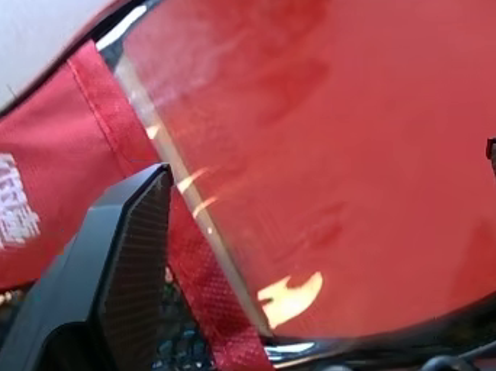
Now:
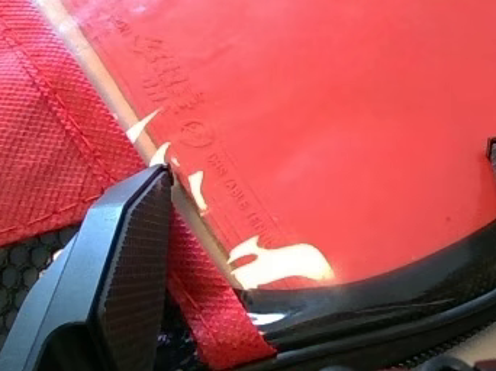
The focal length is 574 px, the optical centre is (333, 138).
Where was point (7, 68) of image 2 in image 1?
[87, 127]
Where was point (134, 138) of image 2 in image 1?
[183, 189]
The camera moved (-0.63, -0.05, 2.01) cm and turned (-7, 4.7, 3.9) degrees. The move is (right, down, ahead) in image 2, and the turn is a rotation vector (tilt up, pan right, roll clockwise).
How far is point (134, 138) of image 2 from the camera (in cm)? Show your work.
In image 1: (183, 189)
Lens distortion: small
Corrected for the turn = (183, 189) rotated by (7, -4.7, -3.9) degrees = (134, 131)
Shift in y = 131 - 138 = -7 px, too small to triangulate
Depth ≈ 13.5 cm
